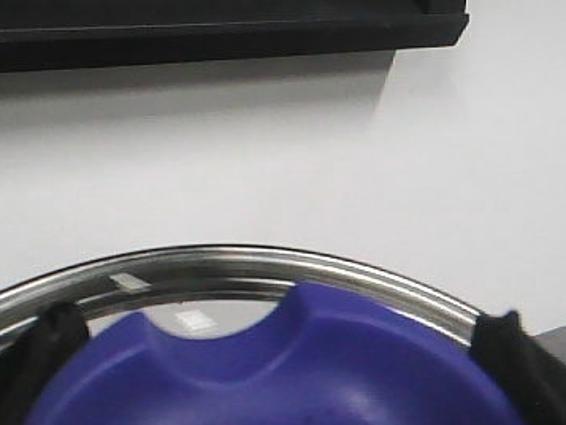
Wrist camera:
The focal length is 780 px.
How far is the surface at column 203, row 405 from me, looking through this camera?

9.1 centimetres

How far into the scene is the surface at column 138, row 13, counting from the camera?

43.4 centimetres

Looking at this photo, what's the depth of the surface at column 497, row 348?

10.1 centimetres

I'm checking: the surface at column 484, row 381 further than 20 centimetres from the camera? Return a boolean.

false

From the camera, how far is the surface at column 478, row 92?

64.9 centimetres

